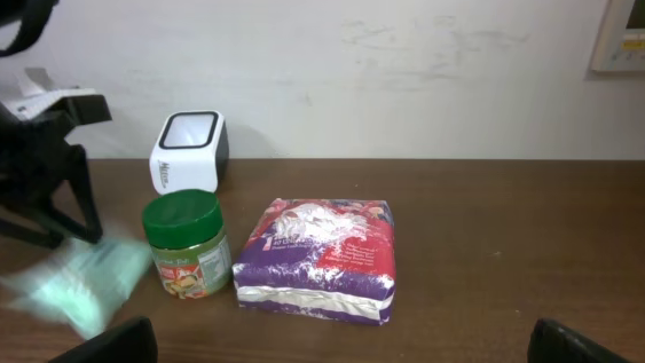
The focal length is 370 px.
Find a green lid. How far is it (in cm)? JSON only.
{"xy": [182, 215], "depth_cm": 31.1}
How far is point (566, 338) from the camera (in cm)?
8.0
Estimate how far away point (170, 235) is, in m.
0.302
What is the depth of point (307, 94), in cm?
58.5
